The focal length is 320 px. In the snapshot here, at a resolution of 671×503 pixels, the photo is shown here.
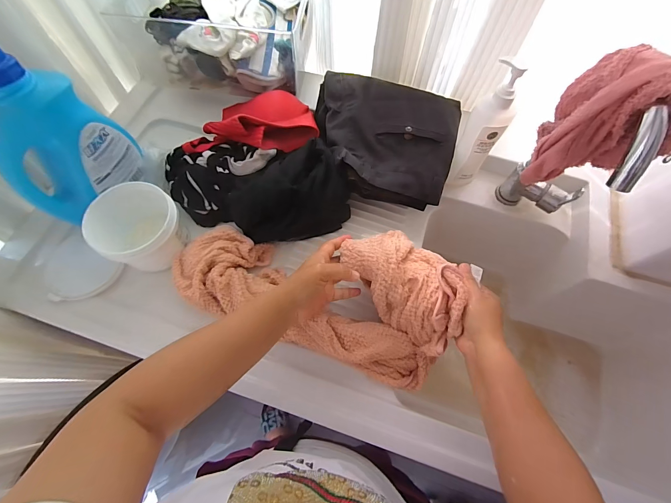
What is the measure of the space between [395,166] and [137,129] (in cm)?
57.3

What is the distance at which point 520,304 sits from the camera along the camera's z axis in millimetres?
698

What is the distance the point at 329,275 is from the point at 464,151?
34.1 cm

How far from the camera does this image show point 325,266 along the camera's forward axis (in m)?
0.395

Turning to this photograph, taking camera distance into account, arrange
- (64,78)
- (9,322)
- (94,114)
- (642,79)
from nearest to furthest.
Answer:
(642,79) < (64,78) < (94,114) < (9,322)

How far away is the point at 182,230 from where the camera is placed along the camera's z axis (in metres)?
0.559

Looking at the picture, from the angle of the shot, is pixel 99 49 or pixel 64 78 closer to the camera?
pixel 64 78

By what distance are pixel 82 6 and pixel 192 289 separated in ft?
1.810

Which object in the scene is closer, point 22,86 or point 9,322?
point 22,86

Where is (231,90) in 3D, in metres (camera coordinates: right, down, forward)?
(-0.226, -0.352, 0.702)

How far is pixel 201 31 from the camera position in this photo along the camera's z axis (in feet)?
1.943

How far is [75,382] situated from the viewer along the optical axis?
66.5cm

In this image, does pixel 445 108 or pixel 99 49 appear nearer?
pixel 445 108

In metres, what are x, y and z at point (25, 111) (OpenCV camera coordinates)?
(-0.392, -0.177, 0.409)

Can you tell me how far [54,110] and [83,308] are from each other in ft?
1.067

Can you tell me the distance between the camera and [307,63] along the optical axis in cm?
72.5

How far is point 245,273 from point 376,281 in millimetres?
220

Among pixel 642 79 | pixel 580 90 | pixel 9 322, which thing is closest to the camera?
pixel 642 79

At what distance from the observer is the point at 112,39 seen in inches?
25.65

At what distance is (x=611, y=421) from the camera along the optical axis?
61.3cm

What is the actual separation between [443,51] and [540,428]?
1.903 ft

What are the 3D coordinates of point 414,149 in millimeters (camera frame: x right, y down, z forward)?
(145, -185, 579)

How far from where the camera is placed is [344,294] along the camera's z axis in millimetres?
477
